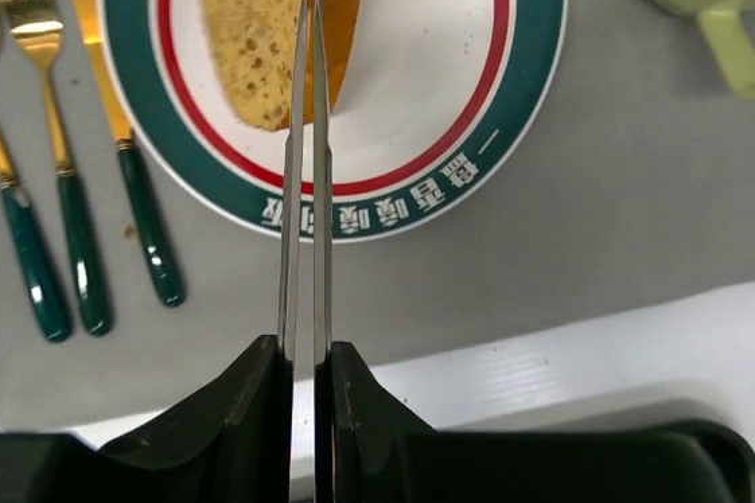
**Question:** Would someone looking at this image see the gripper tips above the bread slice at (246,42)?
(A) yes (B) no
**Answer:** B

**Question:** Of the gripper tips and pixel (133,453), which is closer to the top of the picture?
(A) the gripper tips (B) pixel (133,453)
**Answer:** A

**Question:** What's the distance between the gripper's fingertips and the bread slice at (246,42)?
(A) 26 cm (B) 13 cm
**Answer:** B

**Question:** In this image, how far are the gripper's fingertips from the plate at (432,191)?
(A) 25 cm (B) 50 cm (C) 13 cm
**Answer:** C

